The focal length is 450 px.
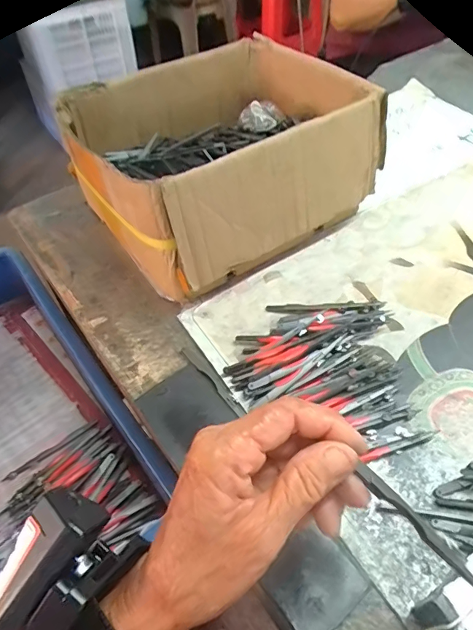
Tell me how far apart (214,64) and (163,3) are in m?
1.439

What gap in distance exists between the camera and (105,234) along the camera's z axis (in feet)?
1.720

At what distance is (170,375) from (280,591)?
18.9cm

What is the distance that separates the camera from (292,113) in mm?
568

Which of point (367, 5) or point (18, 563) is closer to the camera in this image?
point (18, 563)

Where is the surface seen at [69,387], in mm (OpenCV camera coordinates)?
(-192, 84, 520)

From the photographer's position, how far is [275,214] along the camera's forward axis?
1.442ft

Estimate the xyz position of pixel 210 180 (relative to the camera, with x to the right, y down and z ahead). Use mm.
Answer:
(-22, -115, 386)

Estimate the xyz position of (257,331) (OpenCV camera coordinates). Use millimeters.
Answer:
(20, 16, 433)

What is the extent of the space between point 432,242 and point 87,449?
0.434m

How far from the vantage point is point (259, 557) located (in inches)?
7.18

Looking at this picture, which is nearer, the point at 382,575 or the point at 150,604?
the point at 150,604

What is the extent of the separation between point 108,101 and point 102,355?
26.9 cm

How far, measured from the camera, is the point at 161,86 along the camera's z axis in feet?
1.643

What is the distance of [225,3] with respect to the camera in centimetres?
176.7

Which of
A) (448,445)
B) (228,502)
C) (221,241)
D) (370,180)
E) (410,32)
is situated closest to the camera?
(228,502)

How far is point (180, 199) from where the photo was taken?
373mm

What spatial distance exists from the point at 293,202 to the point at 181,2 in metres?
1.670

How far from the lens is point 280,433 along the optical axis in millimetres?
197

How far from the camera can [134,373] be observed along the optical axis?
40.8 centimetres

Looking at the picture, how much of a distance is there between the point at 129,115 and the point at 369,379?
1.275 ft

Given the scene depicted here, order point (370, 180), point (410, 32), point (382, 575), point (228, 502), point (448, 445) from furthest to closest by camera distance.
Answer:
point (410, 32) → point (370, 180) → point (448, 445) → point (382, 575) → point (228, 502)

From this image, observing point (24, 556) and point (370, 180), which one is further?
point (370, 180)
